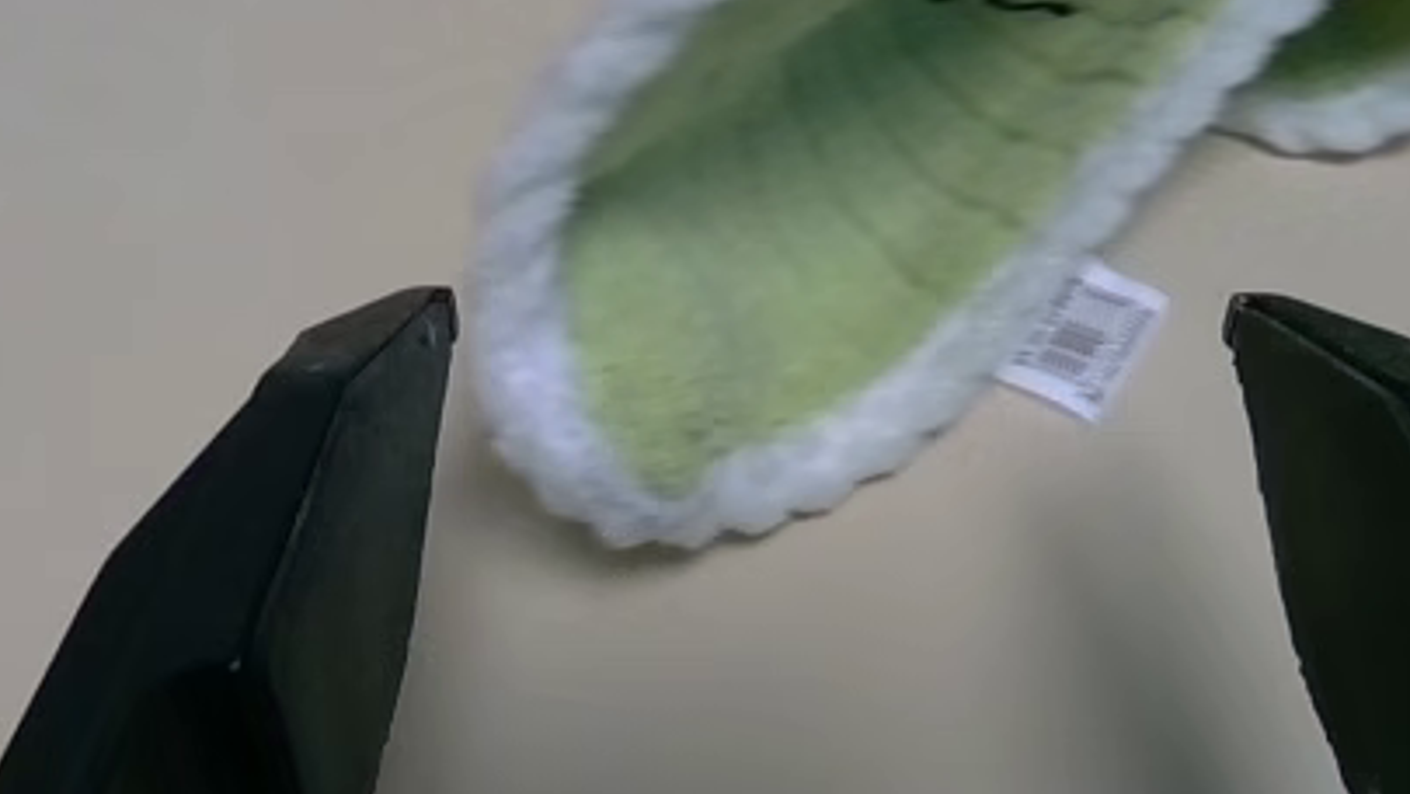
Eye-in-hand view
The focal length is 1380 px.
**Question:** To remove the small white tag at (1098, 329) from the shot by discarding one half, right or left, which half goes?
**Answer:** right

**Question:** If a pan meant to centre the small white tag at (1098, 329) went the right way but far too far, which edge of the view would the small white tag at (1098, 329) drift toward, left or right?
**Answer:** left

